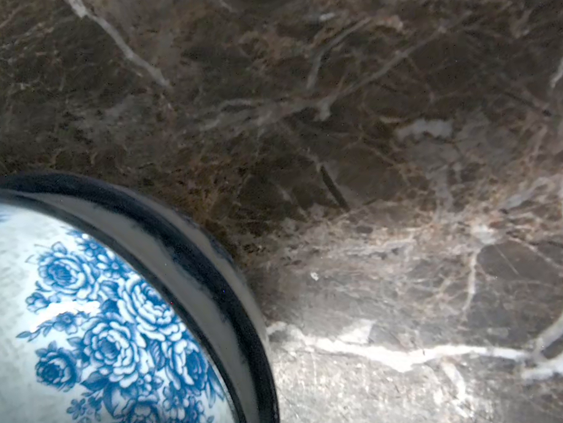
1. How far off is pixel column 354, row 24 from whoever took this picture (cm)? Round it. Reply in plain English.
Pixel column 354, row 24 sits about 13 cm away.
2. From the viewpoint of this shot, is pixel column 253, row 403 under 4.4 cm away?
no
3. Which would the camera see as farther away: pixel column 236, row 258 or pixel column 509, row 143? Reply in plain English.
Pixel column 236, row 258.
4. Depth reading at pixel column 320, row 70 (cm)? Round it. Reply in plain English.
It's about 13 cm away.
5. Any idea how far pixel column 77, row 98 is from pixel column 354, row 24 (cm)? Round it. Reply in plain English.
Roughly 10 cm in a straight line.
